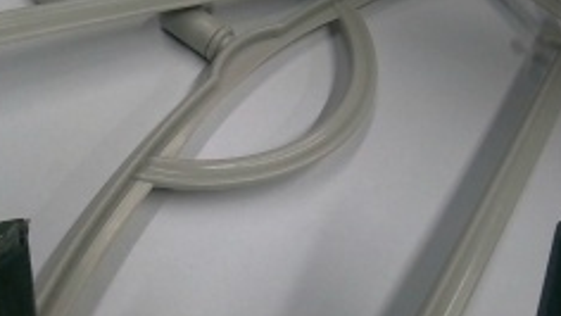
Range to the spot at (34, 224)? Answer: It's roughly 133 millimetres from the lens.
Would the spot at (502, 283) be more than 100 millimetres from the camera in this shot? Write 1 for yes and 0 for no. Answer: 1
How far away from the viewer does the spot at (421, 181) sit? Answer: It's roughly 183 millimetres from the lens.
